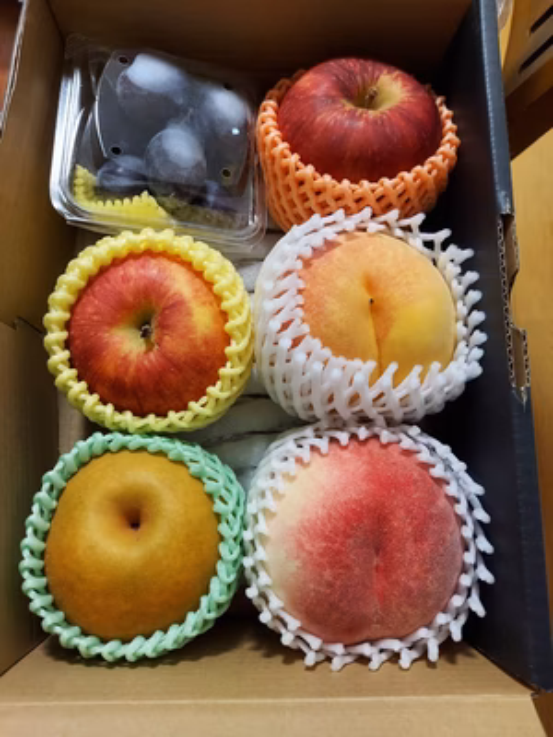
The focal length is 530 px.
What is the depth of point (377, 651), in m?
0.229
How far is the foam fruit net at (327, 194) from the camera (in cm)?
30.3
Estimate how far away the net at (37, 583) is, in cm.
26.0
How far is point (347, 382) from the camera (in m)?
0.250
